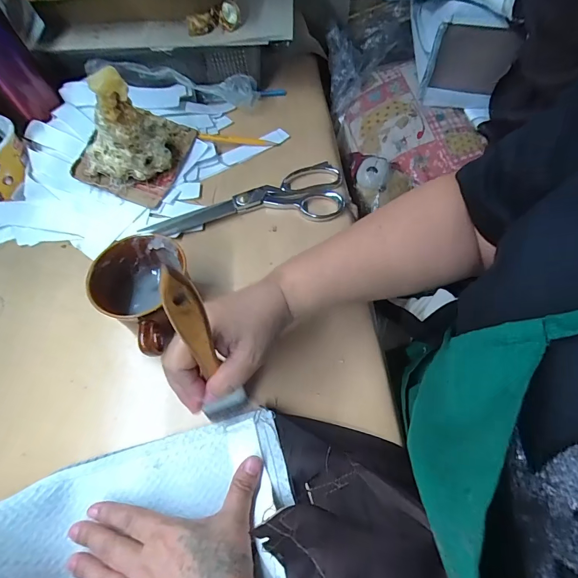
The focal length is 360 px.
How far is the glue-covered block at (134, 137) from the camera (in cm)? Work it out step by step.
Edge pixels: (86, 81), (198, 135)
True size parallel to the image plane ≈ 14.4 cm
Size in the image = sqrt((198 - 86)^2 + (135 - 81)^2) = 124 px
Distance = focal length * true size / size in the image = 360 * 14.4 / 124 = 41.8 cm
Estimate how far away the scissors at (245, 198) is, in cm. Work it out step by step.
Edge pixels: (138, 231), (341, 173)
True size parallel to the image plane ≈ 25.2 cm
Size in the image = sqrt((341 - 138)^2 + (231 - 173)^2) = 211 px
Distance = focal length * true size / size in the image = 360 * 25.2 / 211 = 43.0 cm
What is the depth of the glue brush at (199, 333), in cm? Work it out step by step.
Edge pixels: (171, 266), (230, 417)
True size parallel to the image plane ≈ 11.4 cm
Size in the image = sqrt((230 - 171)^2 + (417 - 266)^2) = 162 px
Distance = focal length * true size / size in the image = 360 * 11.4 / 162 = 25.3 cm
